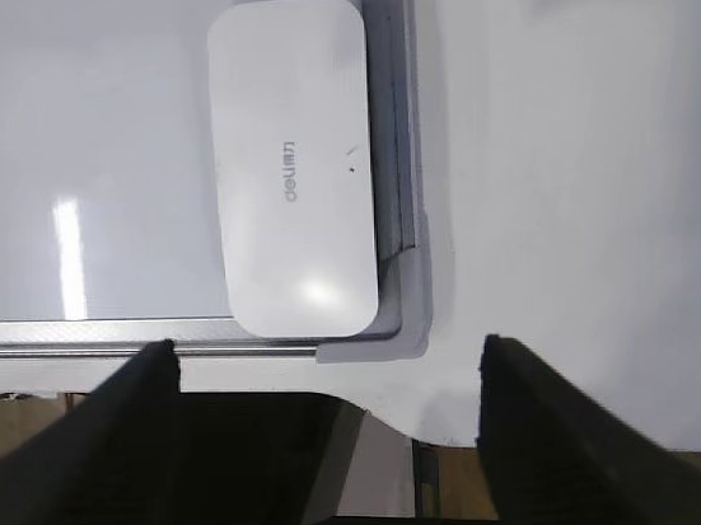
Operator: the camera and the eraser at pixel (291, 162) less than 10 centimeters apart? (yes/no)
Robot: no
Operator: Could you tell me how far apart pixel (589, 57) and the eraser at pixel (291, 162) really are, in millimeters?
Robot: Roughly 127 millimeters in a straight line.
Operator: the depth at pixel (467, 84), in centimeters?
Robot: Around 26.2 centimeters.
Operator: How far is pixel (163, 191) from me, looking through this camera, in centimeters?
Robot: Roughly 28.0 centimeters from the viewpoint.
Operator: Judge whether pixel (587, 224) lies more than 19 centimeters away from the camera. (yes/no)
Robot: yes
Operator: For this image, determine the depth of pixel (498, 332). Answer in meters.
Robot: That's 0.276 meters.
